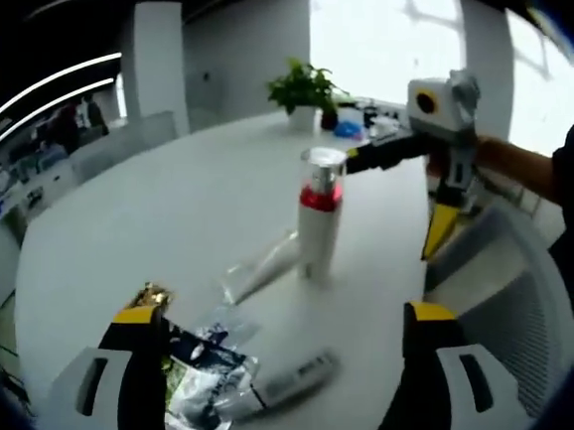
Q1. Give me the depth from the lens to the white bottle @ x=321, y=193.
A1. It's 18.8 cm away.

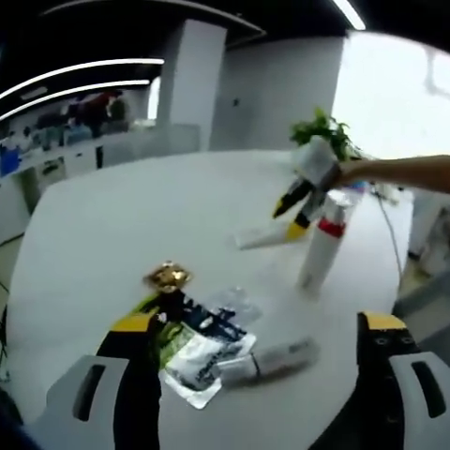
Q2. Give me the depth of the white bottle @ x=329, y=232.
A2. It's 24.4 cm away.

